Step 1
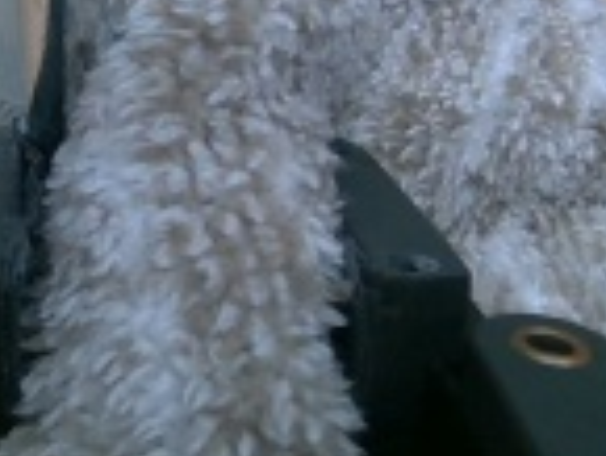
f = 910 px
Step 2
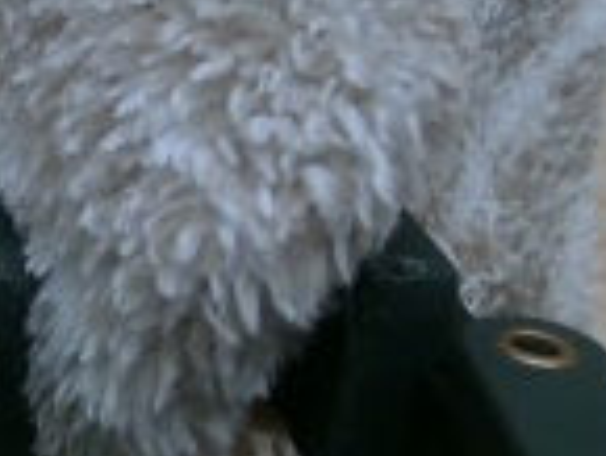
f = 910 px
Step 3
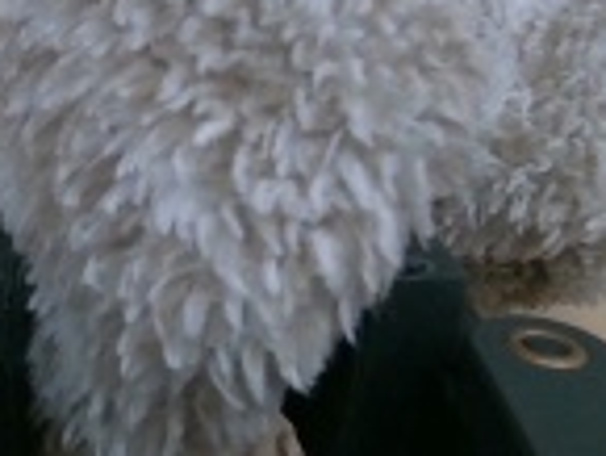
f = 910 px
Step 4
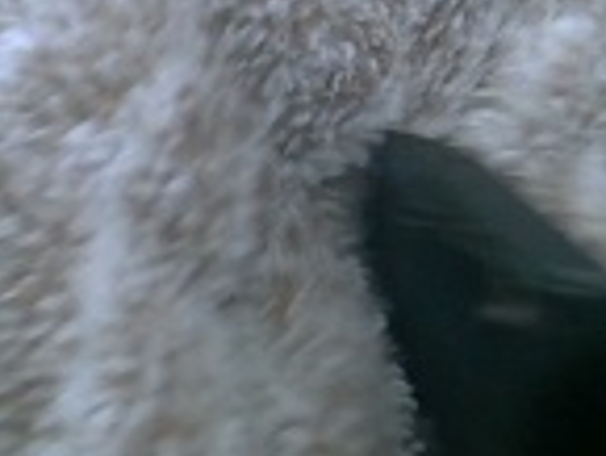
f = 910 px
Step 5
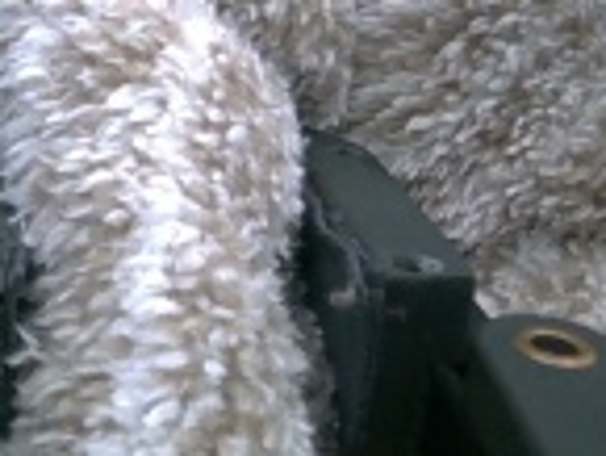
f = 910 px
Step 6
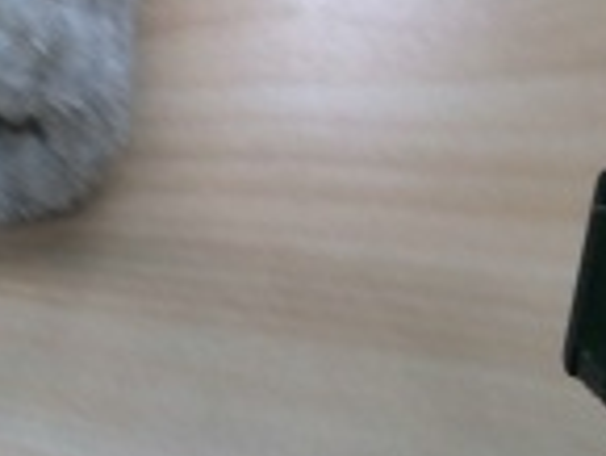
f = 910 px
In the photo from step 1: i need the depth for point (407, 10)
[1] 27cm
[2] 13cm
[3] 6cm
2
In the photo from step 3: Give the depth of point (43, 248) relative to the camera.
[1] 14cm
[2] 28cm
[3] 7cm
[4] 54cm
3
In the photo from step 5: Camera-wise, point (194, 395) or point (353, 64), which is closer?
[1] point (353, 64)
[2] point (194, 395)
2
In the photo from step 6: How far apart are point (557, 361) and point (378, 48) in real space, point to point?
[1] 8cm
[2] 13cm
1
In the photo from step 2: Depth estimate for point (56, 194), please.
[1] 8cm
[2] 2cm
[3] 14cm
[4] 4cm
1
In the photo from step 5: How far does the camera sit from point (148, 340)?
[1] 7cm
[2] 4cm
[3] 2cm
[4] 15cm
1
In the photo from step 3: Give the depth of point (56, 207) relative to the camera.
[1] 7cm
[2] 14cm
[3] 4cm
1
